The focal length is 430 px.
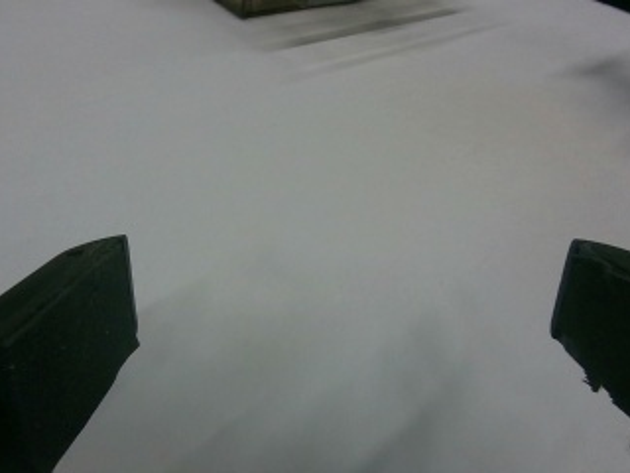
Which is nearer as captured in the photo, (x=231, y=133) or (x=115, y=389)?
(x=115, y=389)

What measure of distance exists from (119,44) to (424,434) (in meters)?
0.283

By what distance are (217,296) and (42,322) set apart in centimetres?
9.9

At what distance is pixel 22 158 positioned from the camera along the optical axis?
0.190 m

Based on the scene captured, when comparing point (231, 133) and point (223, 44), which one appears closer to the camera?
point (231, 133)

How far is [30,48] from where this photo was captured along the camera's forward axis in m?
0.252

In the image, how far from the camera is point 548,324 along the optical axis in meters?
0.180

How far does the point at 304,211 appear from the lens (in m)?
0.198

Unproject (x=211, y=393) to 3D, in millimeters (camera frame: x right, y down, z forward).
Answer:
(-33, 50, 135)

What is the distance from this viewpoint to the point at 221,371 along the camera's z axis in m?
0.141

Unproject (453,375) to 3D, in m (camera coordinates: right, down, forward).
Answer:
(0.050, 0.050, 0.155)

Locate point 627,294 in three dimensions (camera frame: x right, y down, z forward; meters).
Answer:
(0.052, 0.010, 0.073)

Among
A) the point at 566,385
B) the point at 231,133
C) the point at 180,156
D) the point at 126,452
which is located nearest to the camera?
the point at 126,452

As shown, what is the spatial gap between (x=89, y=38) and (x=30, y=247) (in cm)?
17.8

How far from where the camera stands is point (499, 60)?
357 millimetres

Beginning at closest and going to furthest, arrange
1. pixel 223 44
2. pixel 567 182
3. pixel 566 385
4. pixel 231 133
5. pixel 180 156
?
pixel 566 385
pixel 180 156
pixel 231 133
pixel 567 182
pixel 223 44

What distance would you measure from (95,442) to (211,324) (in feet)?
0.162

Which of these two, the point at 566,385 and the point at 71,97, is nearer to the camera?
the point at 566,385

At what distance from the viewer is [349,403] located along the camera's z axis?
14.1 cm

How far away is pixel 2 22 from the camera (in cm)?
26.7

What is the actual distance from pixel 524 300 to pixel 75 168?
0.681 feet

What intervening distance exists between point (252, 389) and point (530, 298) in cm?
12.5

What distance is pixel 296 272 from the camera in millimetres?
174
